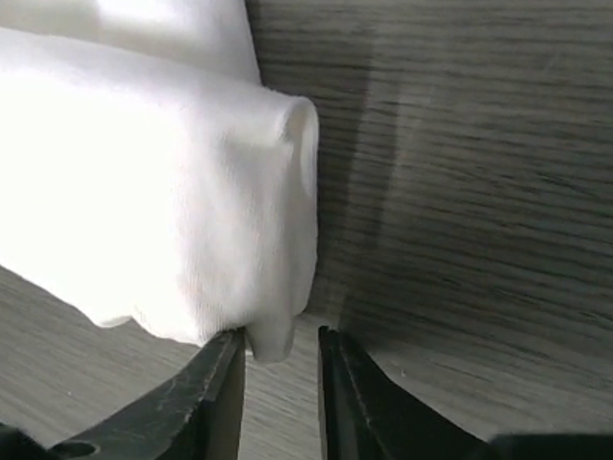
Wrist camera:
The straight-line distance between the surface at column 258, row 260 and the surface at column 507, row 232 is 5.1 cm.
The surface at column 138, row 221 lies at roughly 14.2 cm from the camera.
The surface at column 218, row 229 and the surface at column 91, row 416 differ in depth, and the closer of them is the surface at column 218, row 229.
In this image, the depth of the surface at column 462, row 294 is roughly 12.8 cm.
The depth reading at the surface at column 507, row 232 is 11.7 cm.
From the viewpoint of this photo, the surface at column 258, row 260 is 13.2 cm away.
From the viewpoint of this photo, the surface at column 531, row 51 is 10.3 cm away.
